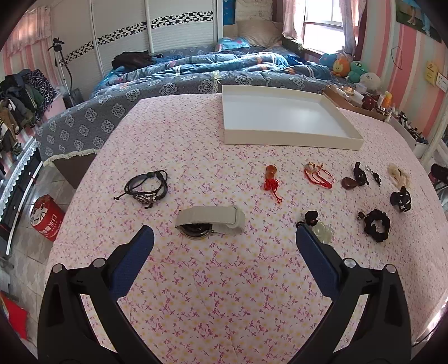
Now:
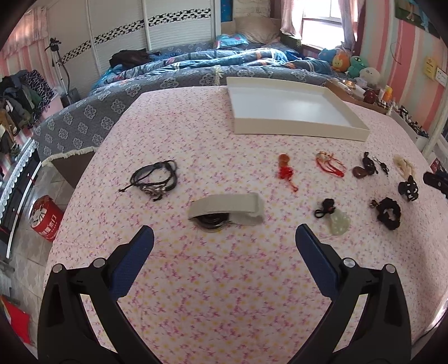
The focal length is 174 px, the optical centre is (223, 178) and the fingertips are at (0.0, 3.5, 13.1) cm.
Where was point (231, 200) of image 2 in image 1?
[213, 212]
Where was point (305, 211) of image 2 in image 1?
[287, 223]
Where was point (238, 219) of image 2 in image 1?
[220, 229]
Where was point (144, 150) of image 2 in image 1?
[139, 159]
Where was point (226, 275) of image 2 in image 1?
[207, 280]
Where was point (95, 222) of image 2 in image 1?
[92, 226]
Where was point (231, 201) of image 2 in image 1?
[213, 212]
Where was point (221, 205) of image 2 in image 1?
[204, 216]
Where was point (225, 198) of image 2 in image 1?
[208, 209]
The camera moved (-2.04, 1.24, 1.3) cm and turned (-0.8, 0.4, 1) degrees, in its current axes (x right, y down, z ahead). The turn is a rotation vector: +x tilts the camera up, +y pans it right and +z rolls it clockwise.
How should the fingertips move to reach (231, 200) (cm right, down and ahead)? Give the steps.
Match in image 1: (213, 212)
Lens distortion: small
Without the rotation = (213, 212) rotated by (0.8, -0.4, -1) degrees = (212, 210)
Disparity in x = 212 - 231 = -19 px
Pixels from centre = 212 - 223 = -11 px
Depth = (focal length * move right - pixels from centre * move ahead) / disparity = (174 * (-2.04) - (-11) * 1.3) / (-19) = (-354.96 - (-14.3)) / (-19) = -340.66 / (-19) = 17.9 cm
Right of the camera = (x - centre x) * depth / focal length = (231 - 223) * 17.9 / 174 = 0.8 cm
Down from the camera = (y - centre y) * depth / focal length = (200 - 178) * 17.9 / 174 = 2.3 cm
Offset = (right, down, depth) - fingertips = (0.8, 2.3, 17.9) - (0.0, 3.5, 13.1) = (0.8, -1.2, 4.8) cm
Between the fingers? no
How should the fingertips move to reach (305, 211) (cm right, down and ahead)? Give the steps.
Match in image 1: (287, 223)
Lens distortion: too large to triangulate
Estimated depth: about 20.3 cm
Right of the camera: about 10.5 cm
Down from the camera: about 4.3 cm
Offset = (right, down, depth) - fingertips = (10.5, 4.3, 20.3) - (0.0, 3.5, 13.1) = (10.5, 0.8, 7.2) cm
Between the fingers? no
